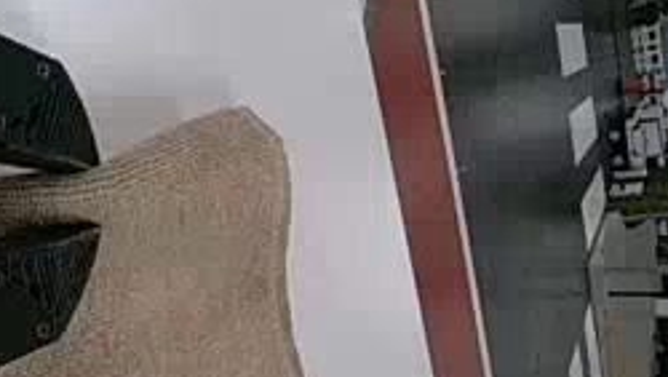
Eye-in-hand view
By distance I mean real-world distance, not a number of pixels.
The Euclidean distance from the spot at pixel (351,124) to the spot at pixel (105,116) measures 0.7 feet.
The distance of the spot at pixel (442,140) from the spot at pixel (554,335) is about 8.1 feet.
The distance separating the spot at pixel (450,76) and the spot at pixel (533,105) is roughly 6.3 feet.
